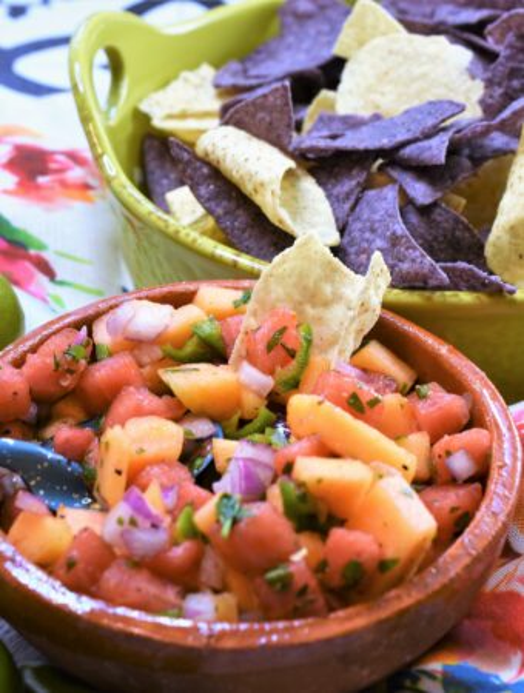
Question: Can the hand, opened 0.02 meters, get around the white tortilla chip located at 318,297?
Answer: Nope.

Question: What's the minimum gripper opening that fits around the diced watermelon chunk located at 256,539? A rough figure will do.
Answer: 2 centimeters.

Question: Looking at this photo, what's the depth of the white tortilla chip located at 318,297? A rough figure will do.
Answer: 48 centimeters.

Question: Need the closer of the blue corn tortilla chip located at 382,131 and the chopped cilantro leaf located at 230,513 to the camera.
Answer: The chopped cilantro leaf.

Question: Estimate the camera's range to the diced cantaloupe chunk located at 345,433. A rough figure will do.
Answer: 42 centimeters.

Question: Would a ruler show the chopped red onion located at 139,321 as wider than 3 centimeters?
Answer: Nope.

